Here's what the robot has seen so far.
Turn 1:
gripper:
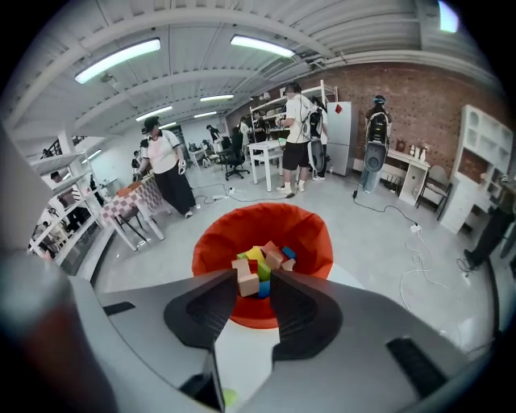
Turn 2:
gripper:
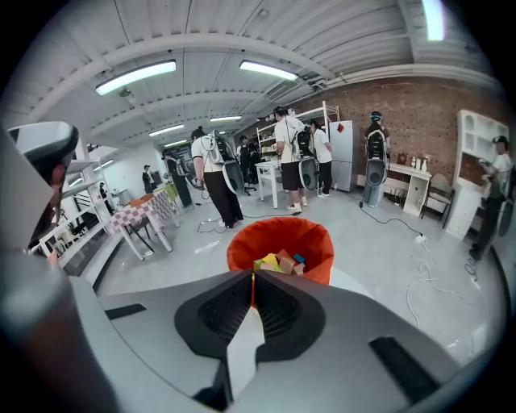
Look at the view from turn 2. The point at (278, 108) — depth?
135 cm
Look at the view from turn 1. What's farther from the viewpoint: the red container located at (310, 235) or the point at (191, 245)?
the point at (191, 245)
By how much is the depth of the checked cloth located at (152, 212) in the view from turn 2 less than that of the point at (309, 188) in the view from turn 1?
83 cm
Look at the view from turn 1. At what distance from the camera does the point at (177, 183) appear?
152 cm
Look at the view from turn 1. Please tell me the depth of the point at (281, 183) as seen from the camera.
225 cm
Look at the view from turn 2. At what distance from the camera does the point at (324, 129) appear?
212 cm
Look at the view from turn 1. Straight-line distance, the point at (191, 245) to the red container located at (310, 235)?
143 cm
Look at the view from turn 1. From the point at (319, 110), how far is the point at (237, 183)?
195 cm
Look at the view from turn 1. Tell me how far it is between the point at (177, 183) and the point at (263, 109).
371 cm
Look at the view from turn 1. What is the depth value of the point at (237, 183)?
255 cm
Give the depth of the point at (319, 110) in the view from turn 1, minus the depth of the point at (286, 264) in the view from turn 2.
87 cm
